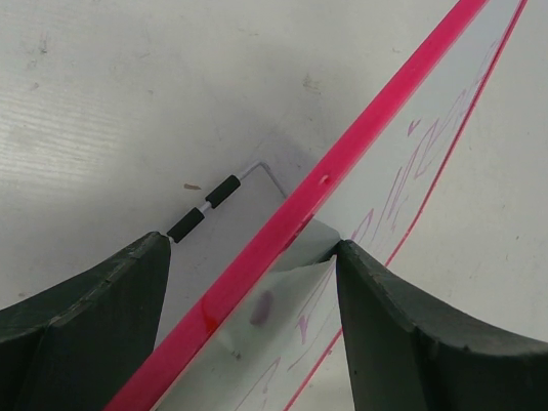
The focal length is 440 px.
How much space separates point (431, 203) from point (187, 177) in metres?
0.251

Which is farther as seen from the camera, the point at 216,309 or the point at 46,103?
the point at 46,103

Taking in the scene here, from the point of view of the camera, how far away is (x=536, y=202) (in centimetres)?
53.0

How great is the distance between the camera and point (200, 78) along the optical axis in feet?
1.015

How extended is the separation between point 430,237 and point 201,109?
0.260 metres

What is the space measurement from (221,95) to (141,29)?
0.227ft

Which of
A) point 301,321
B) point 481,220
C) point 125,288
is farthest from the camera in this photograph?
point 481,220

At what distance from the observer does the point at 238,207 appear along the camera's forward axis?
1.079 ft

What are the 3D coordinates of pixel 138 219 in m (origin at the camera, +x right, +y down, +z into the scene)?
(-0.090, 0.009, 0.292)

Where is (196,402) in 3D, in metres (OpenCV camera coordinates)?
(-0.021, 0.053, 0.119)

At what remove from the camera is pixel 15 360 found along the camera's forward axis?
63mm

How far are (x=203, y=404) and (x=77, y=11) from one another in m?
0.249

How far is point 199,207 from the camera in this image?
31.3 centimetres

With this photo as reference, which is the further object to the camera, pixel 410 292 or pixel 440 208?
pixel 440 208

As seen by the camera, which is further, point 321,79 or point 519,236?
point 519,236

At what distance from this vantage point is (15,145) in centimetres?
25.4

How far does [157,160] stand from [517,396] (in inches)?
10.82

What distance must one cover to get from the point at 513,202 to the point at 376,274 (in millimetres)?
469

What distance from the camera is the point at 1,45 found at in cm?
24.8

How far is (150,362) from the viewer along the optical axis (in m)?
0.082

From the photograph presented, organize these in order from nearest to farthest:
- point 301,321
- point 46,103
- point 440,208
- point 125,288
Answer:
point 125,288
point 301,321
point 46,103
point 440,208

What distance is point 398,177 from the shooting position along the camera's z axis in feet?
0.558

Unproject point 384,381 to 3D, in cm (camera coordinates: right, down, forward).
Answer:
(2.2, 3.5, 8.9)
